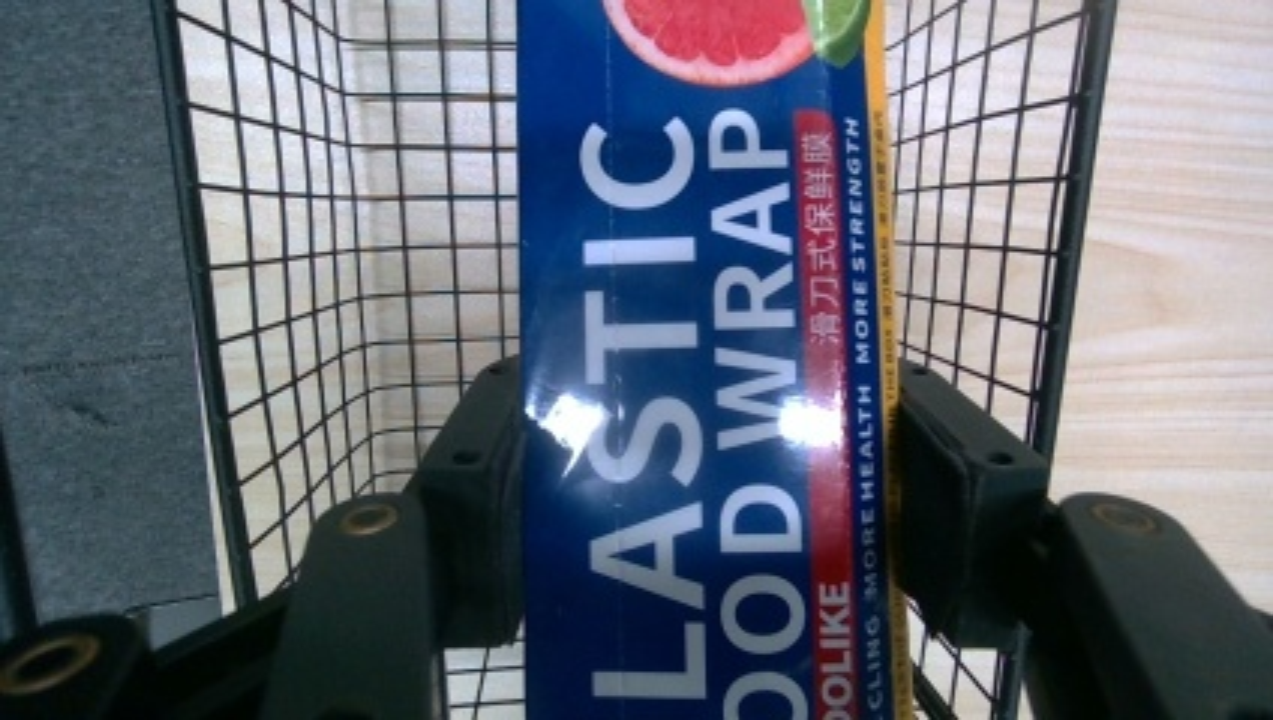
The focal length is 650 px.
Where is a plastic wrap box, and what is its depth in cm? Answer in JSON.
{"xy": [707, 301], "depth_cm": 7.9}
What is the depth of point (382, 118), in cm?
17.1
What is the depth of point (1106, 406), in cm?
20.7
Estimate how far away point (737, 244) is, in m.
0.079
